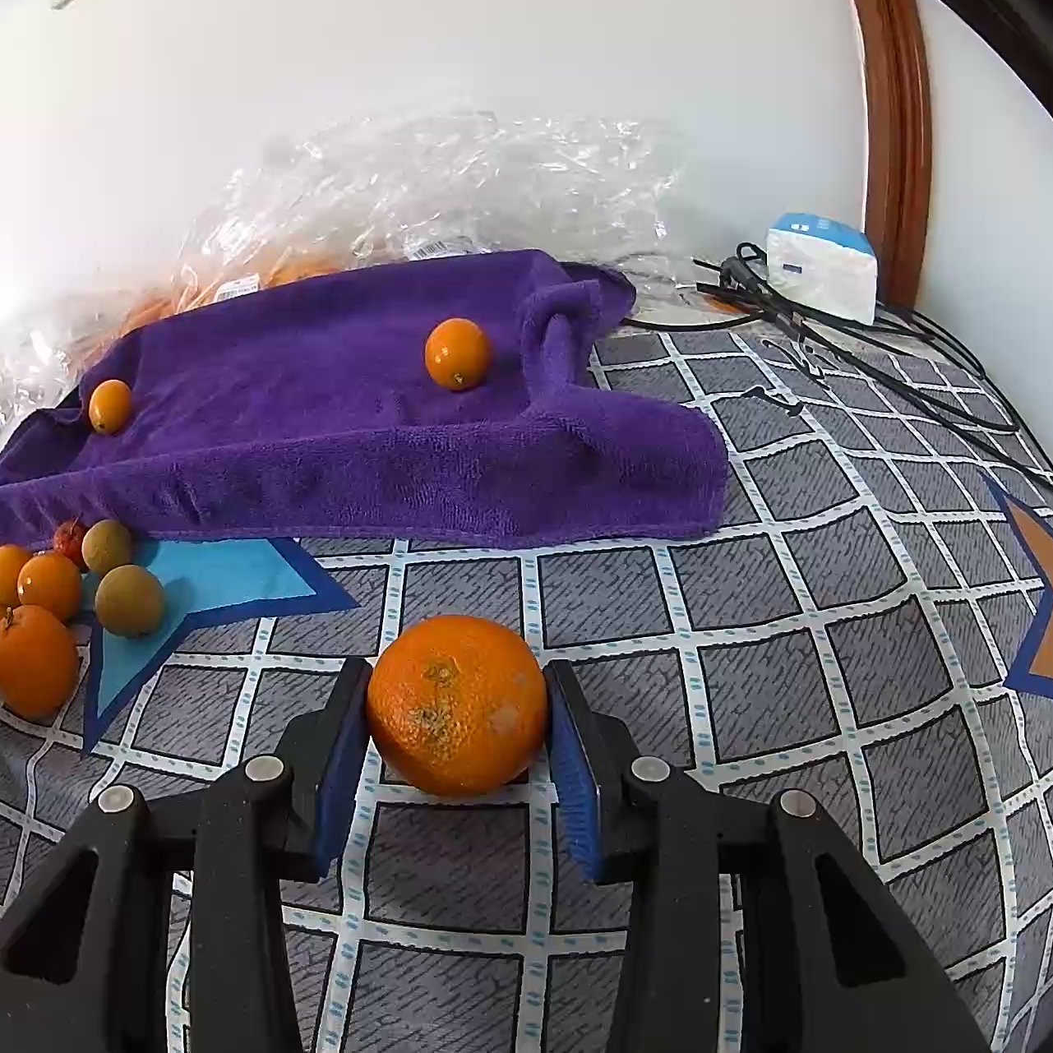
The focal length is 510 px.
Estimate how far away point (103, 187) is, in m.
0.353
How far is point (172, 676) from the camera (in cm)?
14.7
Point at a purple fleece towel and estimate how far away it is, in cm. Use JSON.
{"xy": [289, 408], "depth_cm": 24.2}
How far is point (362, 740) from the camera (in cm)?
9.7
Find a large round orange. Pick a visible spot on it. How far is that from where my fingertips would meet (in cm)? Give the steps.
Where the fingertips would meet: pixel (462, 683), depth ≈ 12.9 cm
Large round orange: pixel (454, 698), depth ≈ 9.5 cm
Forward = object depth - fingertip depth = 9.5 - 12.9 = -3.4 cm
Right of the fingertips ≈ -0.2 cm
Down from the fingertips ≈ -0.7 cm
Total distance = sqrt(forward^2 + right^2 + down^2) = sqrt((-3.4)^2 + (-0.2)^2 + (-0.7)^2) = 3.5 cm
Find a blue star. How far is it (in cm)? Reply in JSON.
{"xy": [216, 583], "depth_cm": 17.4}
